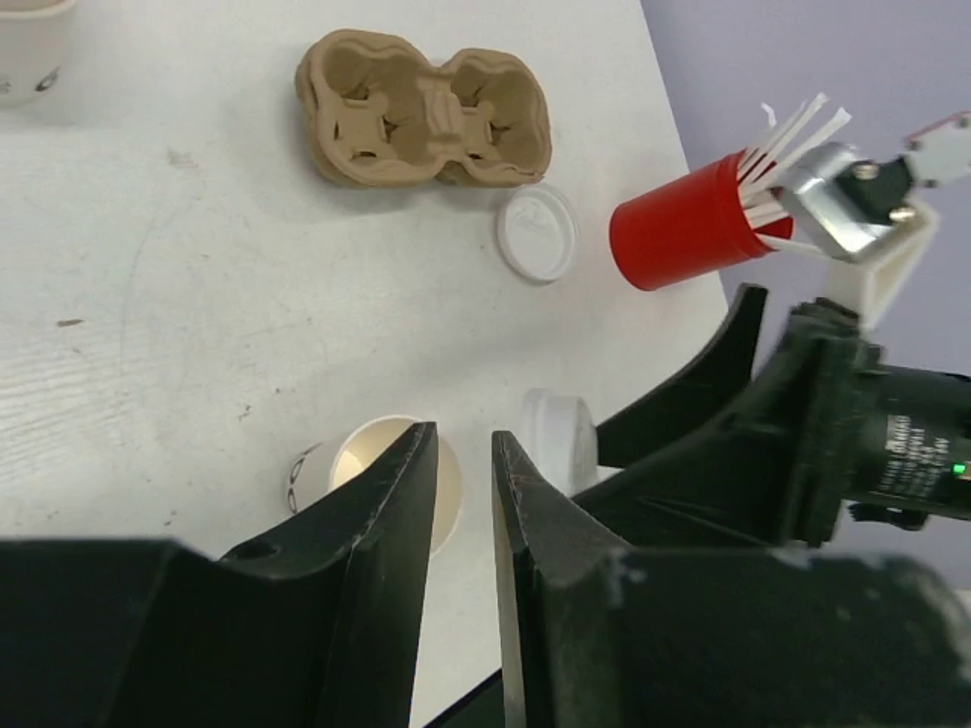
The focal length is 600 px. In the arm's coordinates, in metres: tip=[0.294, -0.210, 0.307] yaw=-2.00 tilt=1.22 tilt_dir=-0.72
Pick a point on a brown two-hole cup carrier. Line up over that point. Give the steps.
Brown two-hole cup carrier: at (422, 111)
Where the gripper would land: (198, 479)
Error right in the picture ≈ 0.112 m
Error up in the picture ≈ 0.275 m
Picture right, in the arm's axes = (cos(yaw), sin(yaw)) = (cos(-2.00), sin(-2.00)) = (-0.416, -0.909)
Picture up, in the arm's axes = (-sin(yaw), cos(yaw)) = (0.909, -0.416)
Move = error right * picture right + error up * picture up = 0.112 * (-0.416, -0.909) + 0.275 * (0.909, -0.416) = (0.203, -0.216) m
Goal = tip + move = (0.294, -0.210) + (0.203, -0.216) = (0.497, -0.426) m
Distance to move = sqrt(0.203^2 + (-0.216)^2) = 0.296 m
Lined up already (within 0.02 m)? 0.296 >= 0.02, so no
